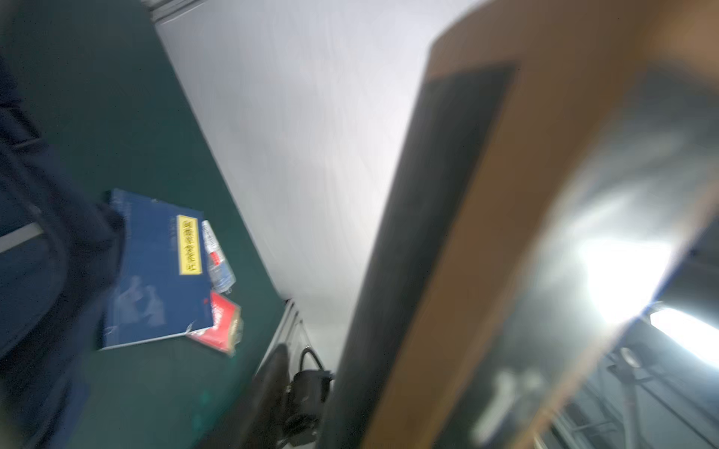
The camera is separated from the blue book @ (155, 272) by 34.3 cm.
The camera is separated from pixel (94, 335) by 26.3 cm.
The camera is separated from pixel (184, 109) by 52.6 cm.
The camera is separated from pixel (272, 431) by 6.5 cm.
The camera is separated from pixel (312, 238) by 68.3 cm.
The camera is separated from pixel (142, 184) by 37.4 cm.
